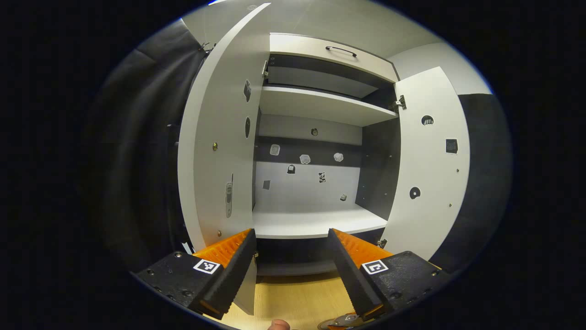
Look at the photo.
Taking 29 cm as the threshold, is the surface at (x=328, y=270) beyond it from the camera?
Yes
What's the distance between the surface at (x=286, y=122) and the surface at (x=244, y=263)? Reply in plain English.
It comes to 62 cm.
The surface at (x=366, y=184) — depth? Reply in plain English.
Approximately 62 cm.
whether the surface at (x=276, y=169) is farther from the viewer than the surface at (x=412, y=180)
Yes
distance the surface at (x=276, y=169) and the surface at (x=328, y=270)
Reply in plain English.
Roughly 54 cm in a straight line.
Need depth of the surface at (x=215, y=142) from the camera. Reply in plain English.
The camera is 11 cm from the surface at (x=215, y=142).
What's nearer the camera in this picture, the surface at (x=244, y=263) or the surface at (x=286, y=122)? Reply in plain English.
Should be the surface at (x=244, y=263).
